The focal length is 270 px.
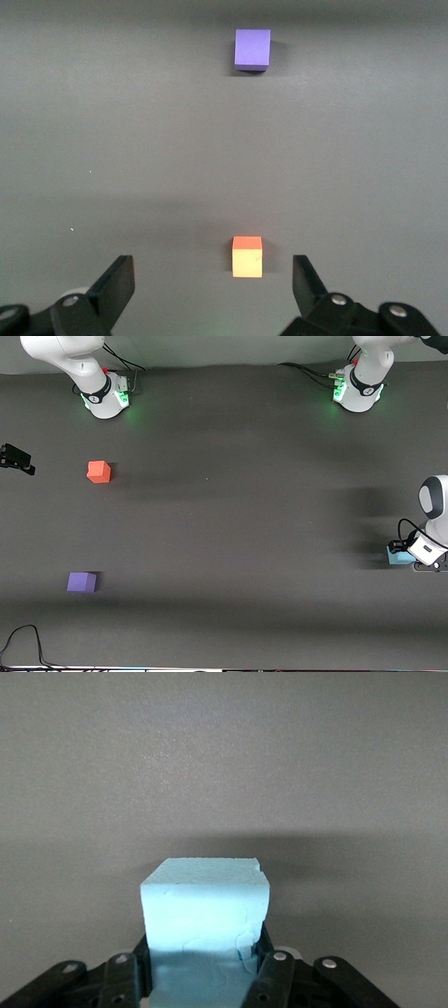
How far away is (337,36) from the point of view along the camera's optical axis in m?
0.518

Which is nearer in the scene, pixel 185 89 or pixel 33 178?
pixel 185 89

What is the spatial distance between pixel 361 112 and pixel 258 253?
0.351m

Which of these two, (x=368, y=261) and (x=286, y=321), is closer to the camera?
(x=368, y=261)

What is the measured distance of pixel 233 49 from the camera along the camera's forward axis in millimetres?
536

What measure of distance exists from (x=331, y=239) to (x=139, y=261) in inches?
17.23

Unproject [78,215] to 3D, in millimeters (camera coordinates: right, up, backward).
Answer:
(-342, -108, -622)

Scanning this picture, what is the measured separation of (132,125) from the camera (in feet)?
1.894

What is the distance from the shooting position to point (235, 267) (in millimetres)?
553

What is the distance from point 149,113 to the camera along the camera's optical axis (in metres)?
0.570

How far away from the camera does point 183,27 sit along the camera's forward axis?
1.759 ft

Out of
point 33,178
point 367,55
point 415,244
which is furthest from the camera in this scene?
point 33,178

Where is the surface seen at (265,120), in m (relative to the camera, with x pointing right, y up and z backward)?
(0.080, 0.100, -0.555)

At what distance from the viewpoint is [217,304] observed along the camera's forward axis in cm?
63.3

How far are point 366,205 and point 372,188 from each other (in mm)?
36

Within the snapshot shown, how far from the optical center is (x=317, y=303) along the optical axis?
11.1 centimetres

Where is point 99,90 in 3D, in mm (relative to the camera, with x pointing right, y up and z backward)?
(-267, 166, -570)

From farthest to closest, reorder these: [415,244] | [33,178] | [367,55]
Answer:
[33,178]
[415,244]
[367,55]

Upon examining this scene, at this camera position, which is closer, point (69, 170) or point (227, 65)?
point (227, 65)

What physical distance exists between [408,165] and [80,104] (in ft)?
2.292

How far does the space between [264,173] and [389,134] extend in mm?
262

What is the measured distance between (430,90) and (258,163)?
360 mm

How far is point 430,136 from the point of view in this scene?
536 millimetres
